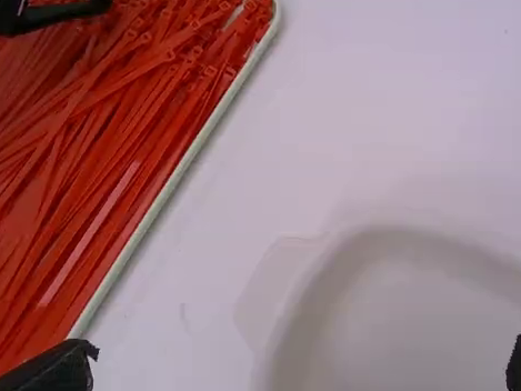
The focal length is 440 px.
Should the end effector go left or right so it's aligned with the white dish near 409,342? right
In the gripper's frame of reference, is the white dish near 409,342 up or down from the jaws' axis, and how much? down 0.101 meters
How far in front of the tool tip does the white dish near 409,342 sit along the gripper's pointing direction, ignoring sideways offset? 0.112 meters
